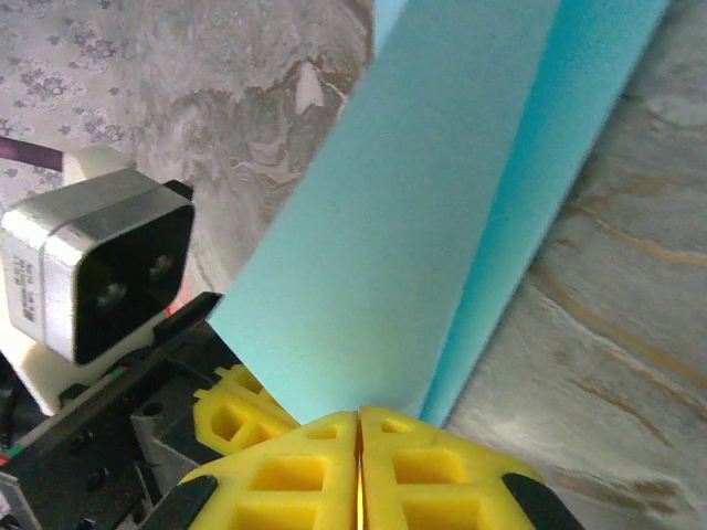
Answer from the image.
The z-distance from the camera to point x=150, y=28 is 397 mm.
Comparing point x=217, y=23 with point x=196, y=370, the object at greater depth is point x=217, y=23.
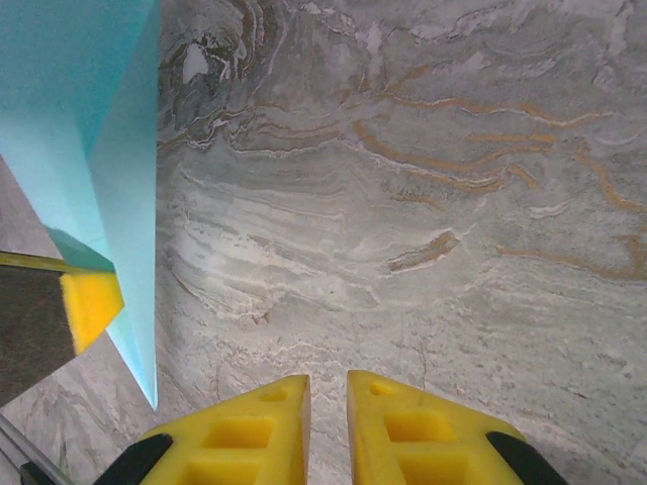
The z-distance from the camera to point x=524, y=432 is 106 mm.
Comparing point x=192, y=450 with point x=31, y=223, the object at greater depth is point x=31, y=223.
